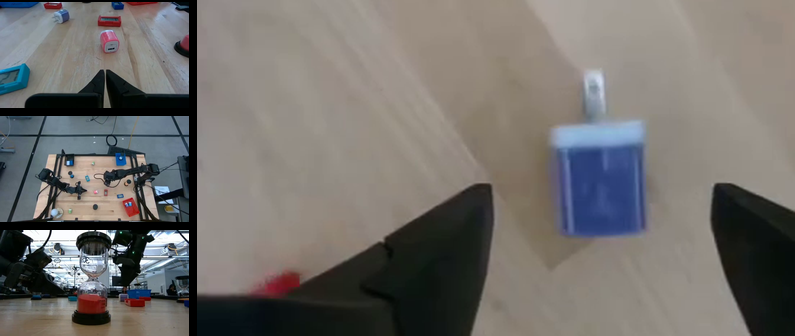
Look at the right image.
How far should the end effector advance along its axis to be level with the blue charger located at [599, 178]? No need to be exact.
3cm
